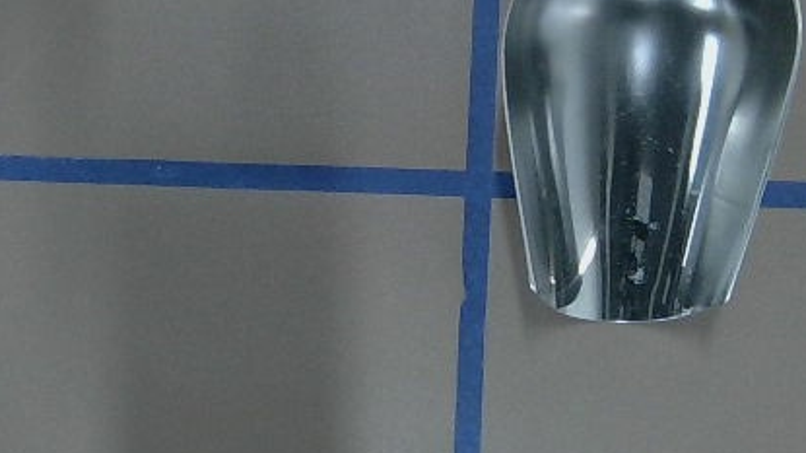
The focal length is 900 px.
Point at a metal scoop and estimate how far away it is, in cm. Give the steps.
Pixel: (649, 119)
Endpoints: (505, 35), (801, 35)
Apparent span = 801 - 505 = 296 px
Physical span ≈ 9.4 cm
Distance from the camera = focal length * physical span / apparent span = 900 * 9.4 / 296 = 28.6 cm
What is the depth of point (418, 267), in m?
0.341
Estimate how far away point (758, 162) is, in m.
0.298
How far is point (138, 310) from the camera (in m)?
0.348
